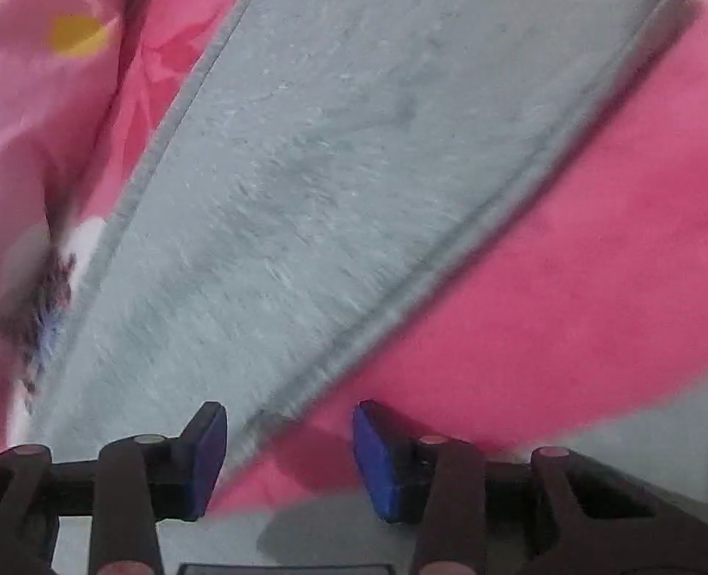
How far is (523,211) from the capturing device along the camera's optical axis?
142 millimetres

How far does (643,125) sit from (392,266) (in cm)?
8.2

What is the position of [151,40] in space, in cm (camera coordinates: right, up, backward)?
(-15.5, 19.8, -38.3)

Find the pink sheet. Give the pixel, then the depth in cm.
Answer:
(643,246), 11.7 cm

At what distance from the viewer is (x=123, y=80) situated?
39.5 cm

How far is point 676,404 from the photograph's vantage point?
101 millimetres

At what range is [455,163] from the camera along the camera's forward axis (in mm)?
157

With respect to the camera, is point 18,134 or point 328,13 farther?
point 18,134

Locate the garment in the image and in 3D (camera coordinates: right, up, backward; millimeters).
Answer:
[350,143], at (-1, 51, -190)

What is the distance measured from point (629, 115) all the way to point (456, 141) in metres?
0.053

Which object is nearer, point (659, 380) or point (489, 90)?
point (659, 380)

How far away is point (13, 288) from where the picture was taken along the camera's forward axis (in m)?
0.373

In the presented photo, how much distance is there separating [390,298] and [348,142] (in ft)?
0.211

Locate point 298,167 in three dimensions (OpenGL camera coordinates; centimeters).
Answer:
(-2.1, 4.6, -20.4)

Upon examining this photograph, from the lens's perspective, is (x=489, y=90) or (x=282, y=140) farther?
(x=282, y=140)

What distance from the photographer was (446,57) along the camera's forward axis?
0.169 meters

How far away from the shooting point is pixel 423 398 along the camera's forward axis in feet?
0.484

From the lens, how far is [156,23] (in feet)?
1.269

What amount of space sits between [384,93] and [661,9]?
0.100 metres
